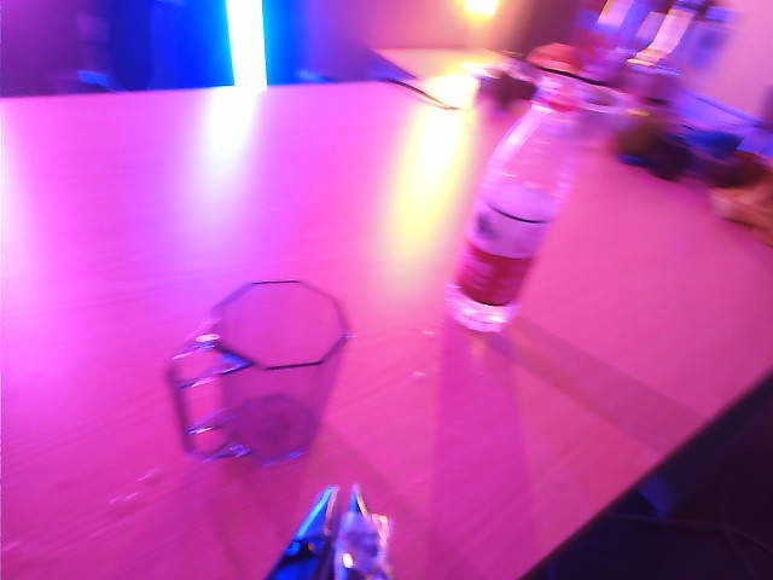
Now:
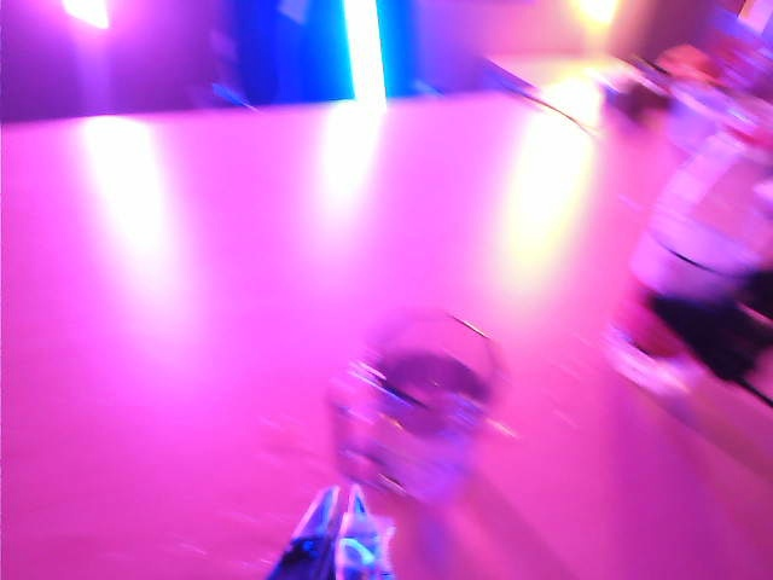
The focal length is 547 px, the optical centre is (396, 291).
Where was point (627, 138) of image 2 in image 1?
[495, 124]
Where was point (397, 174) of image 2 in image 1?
[274, 156]
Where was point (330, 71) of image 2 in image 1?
[212, 61]
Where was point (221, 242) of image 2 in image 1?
[80, 224]
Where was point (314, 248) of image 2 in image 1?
[183, 228]
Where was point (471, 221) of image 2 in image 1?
[347, 200]
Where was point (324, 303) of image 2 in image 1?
[192, 281]
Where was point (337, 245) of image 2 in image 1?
[208, 225]
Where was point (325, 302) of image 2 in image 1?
[193, 279]
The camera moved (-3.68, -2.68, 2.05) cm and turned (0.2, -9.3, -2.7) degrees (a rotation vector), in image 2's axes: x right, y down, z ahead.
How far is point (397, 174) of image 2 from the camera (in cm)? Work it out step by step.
Same point in image 1: (274, 156)
Lens distortion: small
With the camera's turn undone = (274, 156) rotated by (-0.2, 9.3, 2.7) degrees = (371, 157)
Shift in x = 371 - 397 = -26 px
Pixels from centre = 371 - 396 = -25 px
Depth = (focal length * move right - pixels from centre * move ahead) / shift = (547 * (-3.68) - (-25) * 2.05) / (-26) = (-2012.96 - (-51.25)) / (-26) = -1961.71 / (-26) = 75.5 cm
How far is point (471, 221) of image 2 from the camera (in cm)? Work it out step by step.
Same point in image 1: (347, 200)
Lens distortion: small
With the camera's turn undone = (347, 200) rotated by (-0.2, 9.3, 2.7) degrees = (440, 202)
Shift in x = 440 - 471 = -31 px
Pixels from centre = 440 - 396 = 44 px
Depth = (focal length * move right - pixels from centre * move ahead) / shift = (547 * (-3.68) - 44 * 2.05) / (-31) = (-2012.96 - 90.2) / (-31) = -2103.16 / (-31) = 67.8 cm
